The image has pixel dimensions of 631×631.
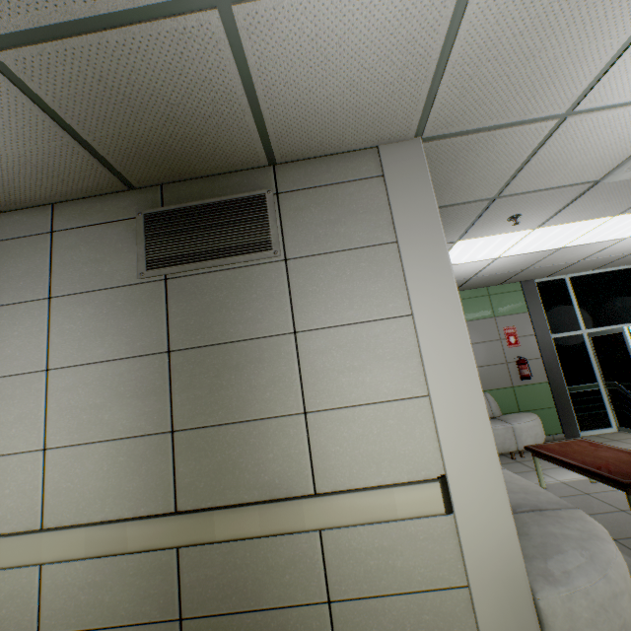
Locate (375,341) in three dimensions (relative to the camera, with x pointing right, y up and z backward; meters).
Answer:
(0.36, -0.16, -1.93)

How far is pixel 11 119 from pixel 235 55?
1194 millimetres

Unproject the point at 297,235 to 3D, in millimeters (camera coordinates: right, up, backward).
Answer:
(-121, 535, -2102)

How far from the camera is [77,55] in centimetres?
135

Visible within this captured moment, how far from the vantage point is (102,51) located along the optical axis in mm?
1353

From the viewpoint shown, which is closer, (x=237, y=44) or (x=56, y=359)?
(x=237, y=44)

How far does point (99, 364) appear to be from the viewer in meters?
2.03

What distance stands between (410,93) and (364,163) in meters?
0.49

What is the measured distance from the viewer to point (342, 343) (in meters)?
1.94

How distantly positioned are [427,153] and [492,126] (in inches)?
16.9

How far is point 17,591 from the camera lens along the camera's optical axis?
1.80m

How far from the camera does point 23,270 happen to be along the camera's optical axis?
2.20 meters

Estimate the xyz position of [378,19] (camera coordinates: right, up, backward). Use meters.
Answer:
(0.27, 1.30, -1.38)

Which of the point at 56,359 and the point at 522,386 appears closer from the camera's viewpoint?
the point at 56,359

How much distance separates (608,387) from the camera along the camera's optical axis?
6332 millimetres

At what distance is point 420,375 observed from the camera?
1.87 metres

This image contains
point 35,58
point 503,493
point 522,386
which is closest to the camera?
point 35,58

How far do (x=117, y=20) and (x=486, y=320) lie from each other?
7279 mm

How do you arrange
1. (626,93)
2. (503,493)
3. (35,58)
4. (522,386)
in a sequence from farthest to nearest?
(522,386), (626,93), (503,493), (35,58)

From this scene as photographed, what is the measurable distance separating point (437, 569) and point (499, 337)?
6.11 metres

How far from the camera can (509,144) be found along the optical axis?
7.65 feet

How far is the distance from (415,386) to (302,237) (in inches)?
46.6

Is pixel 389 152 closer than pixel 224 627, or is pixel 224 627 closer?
pixel 224 627
